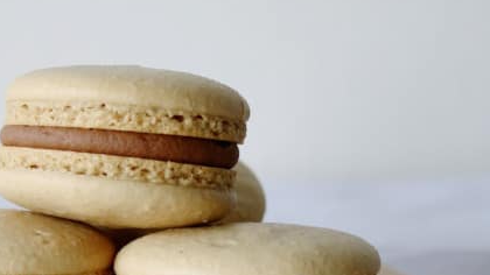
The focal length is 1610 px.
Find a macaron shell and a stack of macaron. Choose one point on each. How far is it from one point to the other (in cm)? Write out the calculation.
Macaron shell: at (245, 267), depth ≈ 27.2 cm
Stack of macaron: at (161, 267), depth ≈ 27.7 cm
Difference in the image plane ≈ 1.4 cm
Depth difference = 27.7 − 27.2 = 0.5 cm
Straight-line distance = √(difference in the image plane² + depth difference²) = √(1.4² + 0.5²) = 1.5 cm
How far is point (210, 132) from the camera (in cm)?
29.1
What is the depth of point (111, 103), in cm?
28.4
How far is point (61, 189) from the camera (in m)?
0.288
